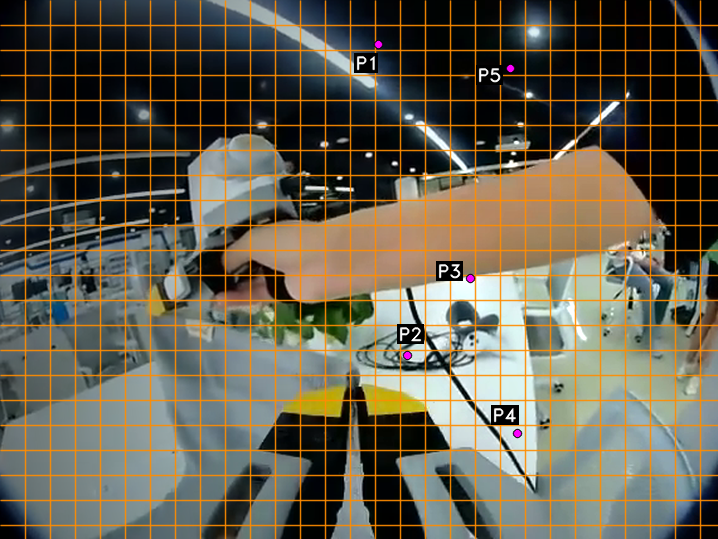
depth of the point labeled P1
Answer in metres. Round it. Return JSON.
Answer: {"value_m": 2.11}
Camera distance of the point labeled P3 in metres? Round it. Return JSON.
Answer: {"value_m": 1.33}
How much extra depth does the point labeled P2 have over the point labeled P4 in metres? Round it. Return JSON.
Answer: {"value_m": 0.36}
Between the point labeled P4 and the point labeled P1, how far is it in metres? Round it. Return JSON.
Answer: {"value_m": 3.23}
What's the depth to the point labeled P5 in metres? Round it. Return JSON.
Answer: {"value_m": 2.40}
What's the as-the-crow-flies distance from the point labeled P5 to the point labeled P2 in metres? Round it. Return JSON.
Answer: {"value_m": 3.92}
